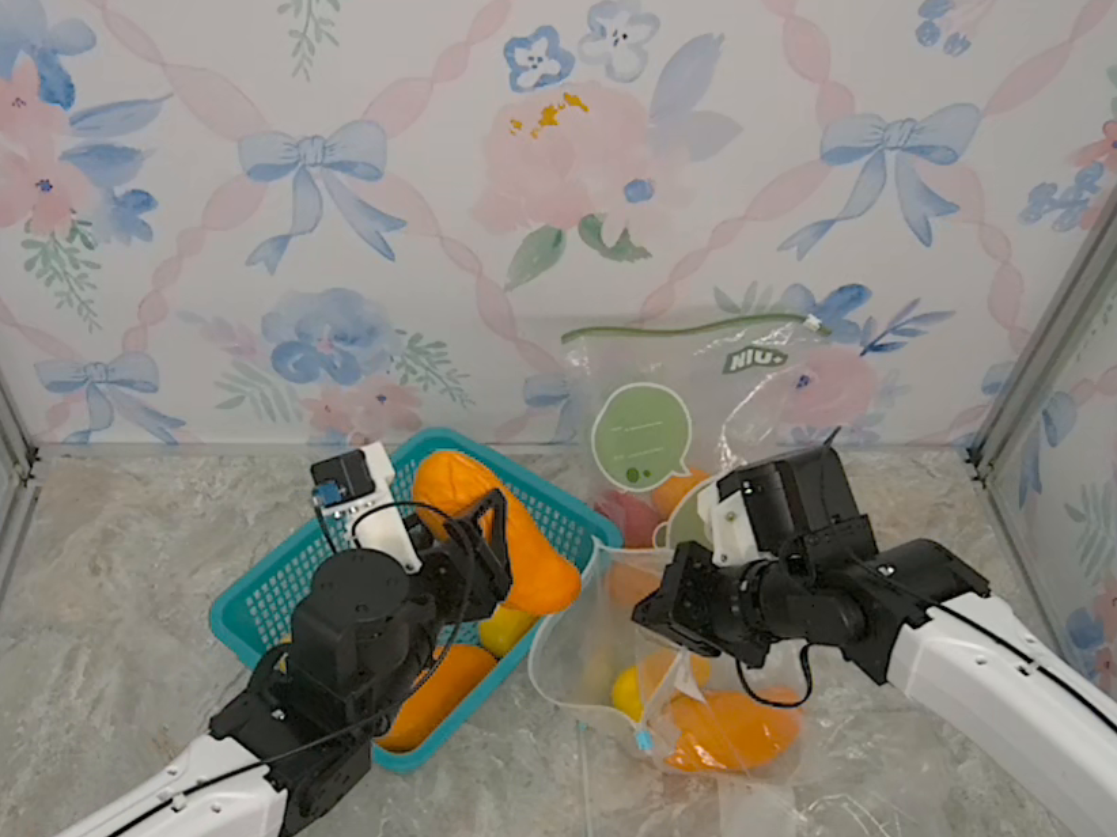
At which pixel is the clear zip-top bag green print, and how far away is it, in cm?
(658, 404), 97.5 cm
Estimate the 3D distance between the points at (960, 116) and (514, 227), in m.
0.427
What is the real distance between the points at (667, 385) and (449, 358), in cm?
29.1
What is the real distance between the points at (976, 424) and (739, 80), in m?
0.567
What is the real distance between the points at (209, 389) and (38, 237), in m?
0.248
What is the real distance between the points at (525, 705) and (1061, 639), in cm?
61.4
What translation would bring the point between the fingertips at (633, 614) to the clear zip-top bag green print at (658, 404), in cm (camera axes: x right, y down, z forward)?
4.9, -19.5, 13.5
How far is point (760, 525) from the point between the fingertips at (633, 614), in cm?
18.5
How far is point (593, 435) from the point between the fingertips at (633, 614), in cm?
20.9
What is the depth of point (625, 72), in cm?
92.1
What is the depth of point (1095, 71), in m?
0.914
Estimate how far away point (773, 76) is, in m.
0.920
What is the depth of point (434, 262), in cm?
107.2
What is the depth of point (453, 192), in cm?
101.5
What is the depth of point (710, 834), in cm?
93.1
